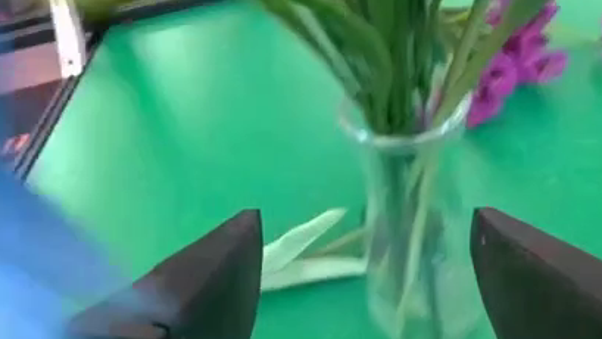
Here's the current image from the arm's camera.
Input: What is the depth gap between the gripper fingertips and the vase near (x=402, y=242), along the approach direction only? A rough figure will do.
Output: roughly 0.07 m
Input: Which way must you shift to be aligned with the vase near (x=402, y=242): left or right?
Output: right
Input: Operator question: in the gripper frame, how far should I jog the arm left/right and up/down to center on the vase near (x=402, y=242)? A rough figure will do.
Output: 0.02 m right, then 0.05 m down
